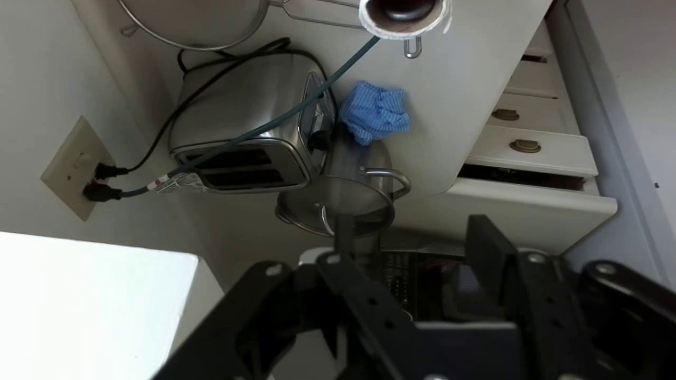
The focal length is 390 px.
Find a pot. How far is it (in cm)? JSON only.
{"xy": [350, 190], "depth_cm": 70.3}
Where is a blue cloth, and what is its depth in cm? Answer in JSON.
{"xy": [374, 115], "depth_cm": 65.7}
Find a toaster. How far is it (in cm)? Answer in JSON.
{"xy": [273, 162], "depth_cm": 58.6}
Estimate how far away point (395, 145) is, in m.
0.79
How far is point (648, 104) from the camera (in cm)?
100.1
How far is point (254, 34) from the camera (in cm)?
58.6
